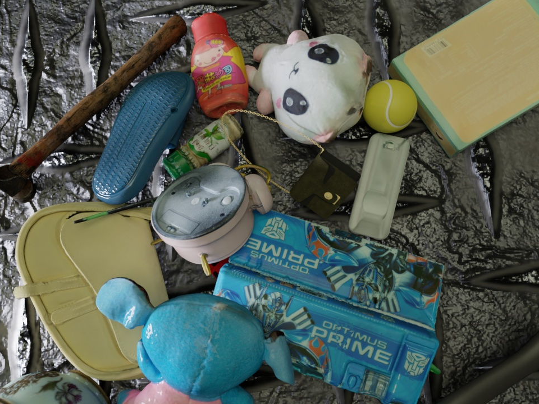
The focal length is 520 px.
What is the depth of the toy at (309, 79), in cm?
64.9
